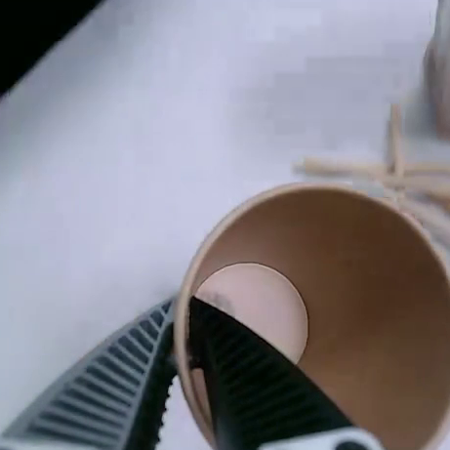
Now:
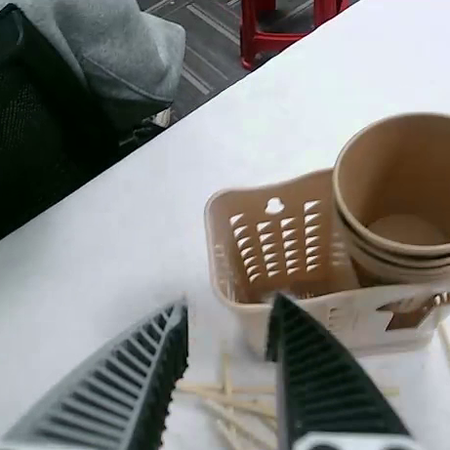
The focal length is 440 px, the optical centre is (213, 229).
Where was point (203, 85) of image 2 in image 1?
out of view
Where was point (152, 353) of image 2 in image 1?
on the gripper
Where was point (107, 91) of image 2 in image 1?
out of view
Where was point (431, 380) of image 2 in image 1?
out of view
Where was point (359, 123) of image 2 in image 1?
out of view
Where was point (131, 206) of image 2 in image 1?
out of view
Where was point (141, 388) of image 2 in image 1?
on the gripper
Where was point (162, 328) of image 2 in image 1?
on the gripper
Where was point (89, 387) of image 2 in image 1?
on the gripper
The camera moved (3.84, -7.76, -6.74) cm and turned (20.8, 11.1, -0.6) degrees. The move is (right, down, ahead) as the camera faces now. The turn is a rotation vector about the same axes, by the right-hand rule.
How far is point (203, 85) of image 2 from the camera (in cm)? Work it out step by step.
Match in image 1: out of view, so can't triangulate
Estimated depth ≈ 149.3 cm
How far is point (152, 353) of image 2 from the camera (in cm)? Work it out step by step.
Match in image 1: it moves with the camera, so can't triangulate
Estimated depth ≈ 11.1 cm
